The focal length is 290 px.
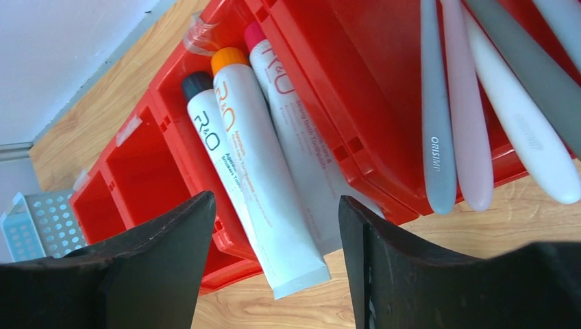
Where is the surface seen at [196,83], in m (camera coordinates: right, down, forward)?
(-0.069, -0.059, 0.221)

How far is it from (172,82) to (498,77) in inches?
8.13

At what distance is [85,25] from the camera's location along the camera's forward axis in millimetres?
340

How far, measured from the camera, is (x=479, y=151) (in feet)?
0.460

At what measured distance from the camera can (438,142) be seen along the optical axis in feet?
0.495

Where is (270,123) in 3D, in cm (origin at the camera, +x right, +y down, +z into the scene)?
(-1.0, -2.5, 18.5)

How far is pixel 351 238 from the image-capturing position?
0.380 feet

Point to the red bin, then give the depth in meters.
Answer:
(130, 172), 0.305 meters

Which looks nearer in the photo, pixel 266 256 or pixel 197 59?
pixel 266 256

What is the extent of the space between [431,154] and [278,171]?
82 millimetres

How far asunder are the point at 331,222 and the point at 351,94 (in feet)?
0.241

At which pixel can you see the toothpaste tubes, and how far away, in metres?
(253, 157), 0.173 metres

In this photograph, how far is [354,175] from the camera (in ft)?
0.491

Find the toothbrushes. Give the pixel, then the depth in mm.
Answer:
(445, 123), 150 mm

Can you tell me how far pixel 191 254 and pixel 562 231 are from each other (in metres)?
0.204

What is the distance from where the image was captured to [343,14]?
20.9cm

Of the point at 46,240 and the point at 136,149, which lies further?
the point at 46,240

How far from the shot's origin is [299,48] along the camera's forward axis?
0.151 metres

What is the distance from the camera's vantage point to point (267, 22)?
0.525ft

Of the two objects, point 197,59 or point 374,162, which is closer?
point 374,162
